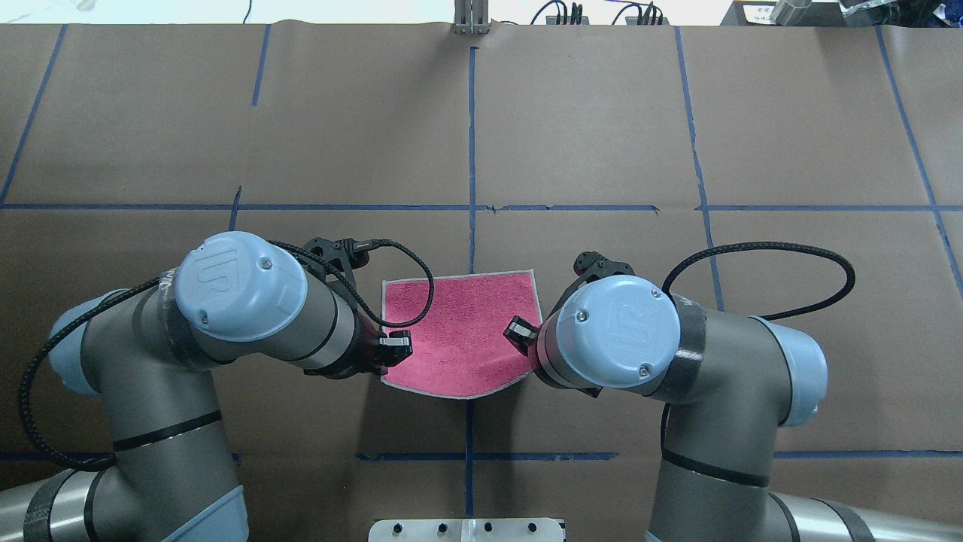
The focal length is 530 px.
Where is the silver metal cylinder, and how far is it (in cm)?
(786, 13), 107.9 cm
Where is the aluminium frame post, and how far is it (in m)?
(471, 16), 0.989 m
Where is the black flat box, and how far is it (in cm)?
(739, 13), 110.1 cm
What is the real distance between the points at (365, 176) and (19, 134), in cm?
62.2
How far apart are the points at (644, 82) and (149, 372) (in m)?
0.922
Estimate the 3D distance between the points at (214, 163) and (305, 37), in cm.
30.8
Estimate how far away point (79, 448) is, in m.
0.754
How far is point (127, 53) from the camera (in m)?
1.007
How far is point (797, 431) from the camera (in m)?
0.771
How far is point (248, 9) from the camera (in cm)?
118.7
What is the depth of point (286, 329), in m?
0.390
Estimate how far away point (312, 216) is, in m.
0.890
